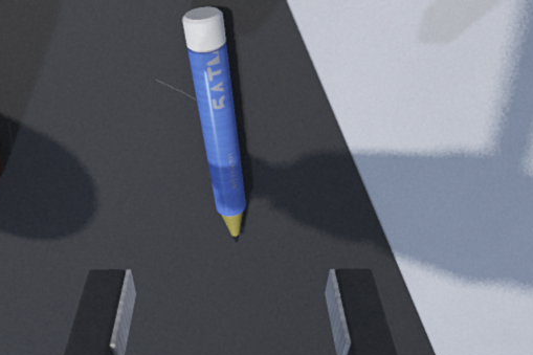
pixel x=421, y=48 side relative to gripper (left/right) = right
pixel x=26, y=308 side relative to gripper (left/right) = left
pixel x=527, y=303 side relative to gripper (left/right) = right
